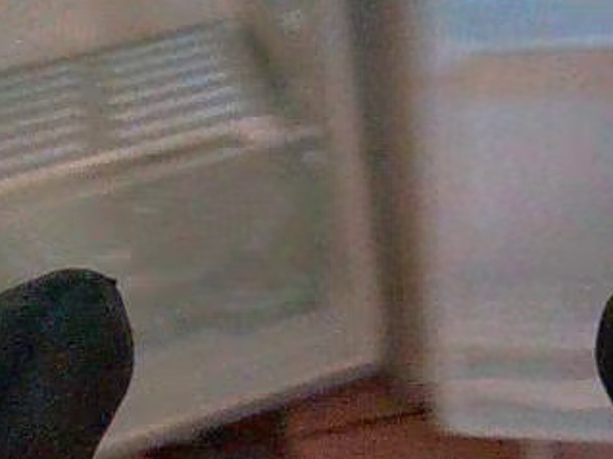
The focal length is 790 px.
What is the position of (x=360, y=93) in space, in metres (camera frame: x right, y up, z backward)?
(0.040, 0.100, -0.586)

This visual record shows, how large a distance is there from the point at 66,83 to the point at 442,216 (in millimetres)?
440

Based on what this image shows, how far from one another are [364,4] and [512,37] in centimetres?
12.5

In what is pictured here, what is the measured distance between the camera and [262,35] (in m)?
0.729

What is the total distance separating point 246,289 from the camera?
0.810 m

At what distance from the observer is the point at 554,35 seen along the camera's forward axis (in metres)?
0.444

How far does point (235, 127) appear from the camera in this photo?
0.672 m

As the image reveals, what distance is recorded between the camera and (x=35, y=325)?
0.261 ft

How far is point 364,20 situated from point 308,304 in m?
0.361

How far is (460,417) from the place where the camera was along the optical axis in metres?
0.616

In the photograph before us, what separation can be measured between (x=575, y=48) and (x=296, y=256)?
1.372ft

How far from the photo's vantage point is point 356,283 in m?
0.740

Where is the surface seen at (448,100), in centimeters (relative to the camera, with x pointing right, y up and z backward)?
(8.5, 7.6, -46.8)

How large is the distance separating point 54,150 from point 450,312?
35.8 centimetres

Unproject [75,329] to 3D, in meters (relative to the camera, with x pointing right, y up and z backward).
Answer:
(-0.025, -0.011, -0.086)

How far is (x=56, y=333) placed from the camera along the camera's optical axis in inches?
3.20

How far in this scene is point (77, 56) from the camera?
83.1cm
